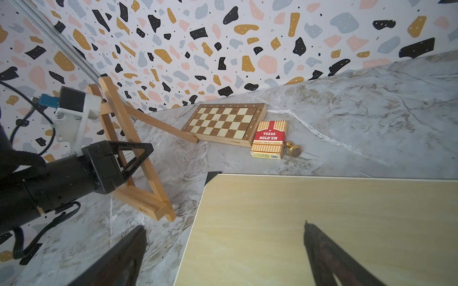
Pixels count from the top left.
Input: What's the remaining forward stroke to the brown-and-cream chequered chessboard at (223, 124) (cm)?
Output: ~35.2 centimetres
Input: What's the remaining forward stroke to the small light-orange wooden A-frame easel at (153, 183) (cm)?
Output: ~17.8 centimetres
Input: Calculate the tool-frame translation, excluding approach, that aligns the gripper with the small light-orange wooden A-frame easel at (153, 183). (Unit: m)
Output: left: 0.139 metres and down: 0.115 metres
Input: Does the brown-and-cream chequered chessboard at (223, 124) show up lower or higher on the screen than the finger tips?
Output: higher
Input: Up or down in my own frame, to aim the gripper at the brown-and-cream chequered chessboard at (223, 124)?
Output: down
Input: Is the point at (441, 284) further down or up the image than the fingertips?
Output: down
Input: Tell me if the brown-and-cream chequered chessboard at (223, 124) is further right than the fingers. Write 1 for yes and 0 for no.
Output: 0
